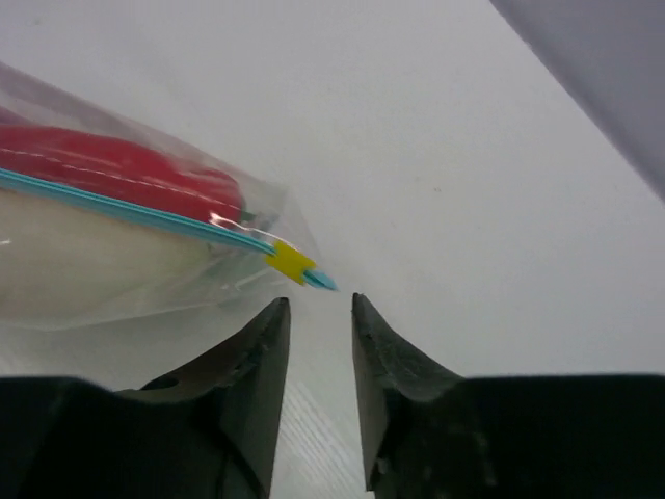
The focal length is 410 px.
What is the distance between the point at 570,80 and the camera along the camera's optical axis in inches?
16.09

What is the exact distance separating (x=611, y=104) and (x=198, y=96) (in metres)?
0.380

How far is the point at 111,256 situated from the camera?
7.07 inches

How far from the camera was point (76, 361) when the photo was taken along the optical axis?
0.227 metres

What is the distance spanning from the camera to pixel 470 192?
33.3 cm

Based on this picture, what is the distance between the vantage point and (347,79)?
0.332 m

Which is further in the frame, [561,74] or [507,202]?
[561,74]

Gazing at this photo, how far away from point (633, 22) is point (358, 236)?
30.4cm

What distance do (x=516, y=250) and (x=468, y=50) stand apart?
195 mm

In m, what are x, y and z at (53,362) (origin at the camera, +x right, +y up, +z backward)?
(-0.155, -0.061, -0.224)

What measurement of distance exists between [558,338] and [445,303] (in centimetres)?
9.9

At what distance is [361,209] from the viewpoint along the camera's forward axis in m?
0.301

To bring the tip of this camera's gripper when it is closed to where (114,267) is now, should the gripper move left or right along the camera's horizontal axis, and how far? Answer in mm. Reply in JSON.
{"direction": "left", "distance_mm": 92}

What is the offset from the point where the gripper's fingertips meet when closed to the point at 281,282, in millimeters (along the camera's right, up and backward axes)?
(-29, 0, -117)

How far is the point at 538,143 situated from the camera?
1.215 ft

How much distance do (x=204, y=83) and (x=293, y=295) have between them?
0.549ft

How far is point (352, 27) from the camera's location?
1.147 feet

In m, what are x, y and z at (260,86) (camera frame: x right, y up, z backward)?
(-0.056, 0.125, -0.308)

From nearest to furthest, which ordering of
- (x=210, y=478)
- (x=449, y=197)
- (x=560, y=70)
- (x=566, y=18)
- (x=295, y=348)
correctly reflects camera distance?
(x=210, y=478) → (x=295, y=348) → (x=449, y=197) → (x=566, y=18) → (x=560, y=70)

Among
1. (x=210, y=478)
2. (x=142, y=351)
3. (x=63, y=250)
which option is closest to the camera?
(x=210, y=478)

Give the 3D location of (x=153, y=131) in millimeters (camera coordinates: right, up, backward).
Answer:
(-122, 82, -275)

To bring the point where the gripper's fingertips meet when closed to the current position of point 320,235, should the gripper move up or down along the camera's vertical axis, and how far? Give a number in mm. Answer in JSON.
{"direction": "up", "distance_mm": 31}

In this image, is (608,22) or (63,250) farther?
(608,22)

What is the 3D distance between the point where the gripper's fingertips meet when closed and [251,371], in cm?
6.8

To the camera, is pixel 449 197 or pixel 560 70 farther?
pixel 560 70

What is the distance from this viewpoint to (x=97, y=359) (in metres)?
0.230

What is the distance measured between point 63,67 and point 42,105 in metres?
0.034
